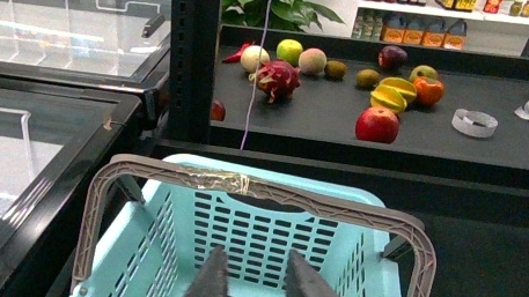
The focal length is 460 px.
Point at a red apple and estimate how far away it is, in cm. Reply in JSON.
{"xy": [376, 125], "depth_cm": 105.9}
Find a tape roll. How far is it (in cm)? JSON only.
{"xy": [471, 123], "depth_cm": 118.7}
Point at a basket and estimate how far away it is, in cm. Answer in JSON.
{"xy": [147, 255], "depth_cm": 55.3}
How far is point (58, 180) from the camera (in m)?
0.62
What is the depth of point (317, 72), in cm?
140.0
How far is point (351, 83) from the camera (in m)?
1.38
